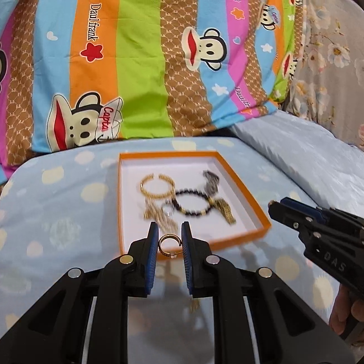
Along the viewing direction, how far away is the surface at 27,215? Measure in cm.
19.1
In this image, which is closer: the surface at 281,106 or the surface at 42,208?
surface at 42,208
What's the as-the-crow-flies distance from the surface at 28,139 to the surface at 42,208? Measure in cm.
24.2
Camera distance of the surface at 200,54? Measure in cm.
49.2
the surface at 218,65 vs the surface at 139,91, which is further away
surface at 218,65
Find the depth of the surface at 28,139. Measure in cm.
30.0
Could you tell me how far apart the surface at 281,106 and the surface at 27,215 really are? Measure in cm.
129.2
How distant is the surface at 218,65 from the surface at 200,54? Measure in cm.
8.2
